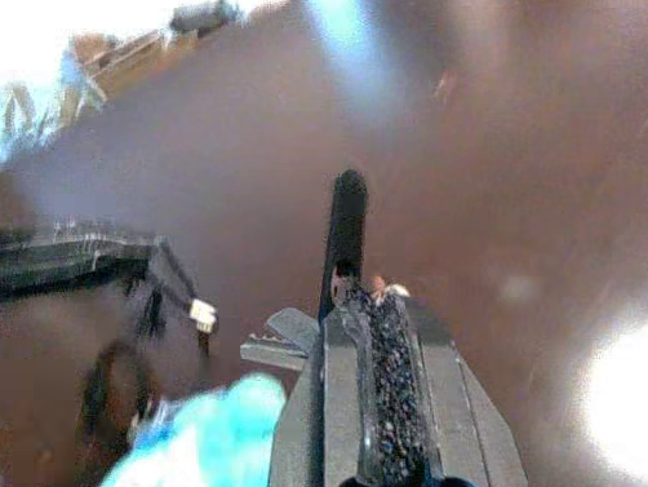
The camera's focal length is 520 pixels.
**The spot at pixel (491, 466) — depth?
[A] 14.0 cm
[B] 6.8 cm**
B

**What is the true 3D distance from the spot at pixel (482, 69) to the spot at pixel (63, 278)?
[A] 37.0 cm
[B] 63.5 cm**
A

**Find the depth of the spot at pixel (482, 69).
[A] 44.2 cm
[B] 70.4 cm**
A

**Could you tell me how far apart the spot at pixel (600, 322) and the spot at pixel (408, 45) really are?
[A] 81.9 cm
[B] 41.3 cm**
B

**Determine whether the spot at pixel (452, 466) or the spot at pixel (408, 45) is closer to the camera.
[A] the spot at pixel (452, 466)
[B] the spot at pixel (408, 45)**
A

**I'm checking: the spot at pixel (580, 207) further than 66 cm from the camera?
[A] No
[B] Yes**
A

